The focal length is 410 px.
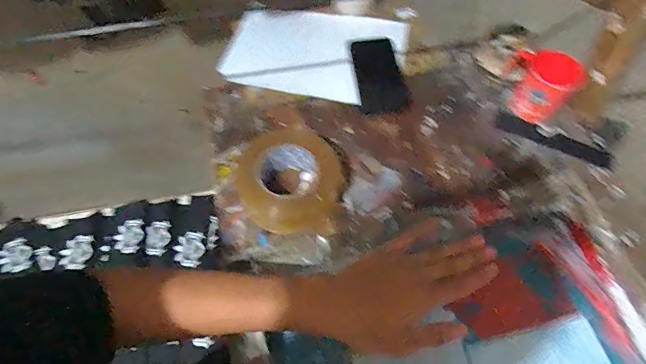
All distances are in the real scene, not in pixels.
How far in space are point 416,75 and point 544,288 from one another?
370mm

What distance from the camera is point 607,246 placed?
1.595ft

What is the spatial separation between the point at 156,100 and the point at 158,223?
41.7cm

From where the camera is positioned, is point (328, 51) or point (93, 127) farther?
point (93, 127)

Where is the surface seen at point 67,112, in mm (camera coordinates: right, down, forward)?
(-606, -164, 953)

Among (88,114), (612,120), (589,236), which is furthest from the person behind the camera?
(88,114)

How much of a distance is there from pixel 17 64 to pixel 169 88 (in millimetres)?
298

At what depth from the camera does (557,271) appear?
51.6 centimetres

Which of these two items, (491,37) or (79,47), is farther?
(79,47)

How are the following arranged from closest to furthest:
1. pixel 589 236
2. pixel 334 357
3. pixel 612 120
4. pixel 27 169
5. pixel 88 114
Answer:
pixel 334 357, pixel 589 236, pixel 612 120, pixel 88 114, pixel 27 169

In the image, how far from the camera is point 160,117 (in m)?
1.052

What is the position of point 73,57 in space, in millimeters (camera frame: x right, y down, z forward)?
(-507, -254, 818)

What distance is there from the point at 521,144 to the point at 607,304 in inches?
9.57

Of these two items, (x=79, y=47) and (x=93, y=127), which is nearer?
(x=79, y=47)

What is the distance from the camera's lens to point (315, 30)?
0.707 m

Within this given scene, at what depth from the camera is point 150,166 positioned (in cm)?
118.5

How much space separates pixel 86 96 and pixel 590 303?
1.025 m

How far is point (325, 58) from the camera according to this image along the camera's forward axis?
677mm

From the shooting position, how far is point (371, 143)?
0.599 m

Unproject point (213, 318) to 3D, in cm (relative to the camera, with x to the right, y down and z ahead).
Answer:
(-9.8, 12.1, 36.1)

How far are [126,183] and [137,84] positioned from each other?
0.393 metres

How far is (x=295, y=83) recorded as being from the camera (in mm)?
654

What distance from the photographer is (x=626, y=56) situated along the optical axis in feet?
1.836
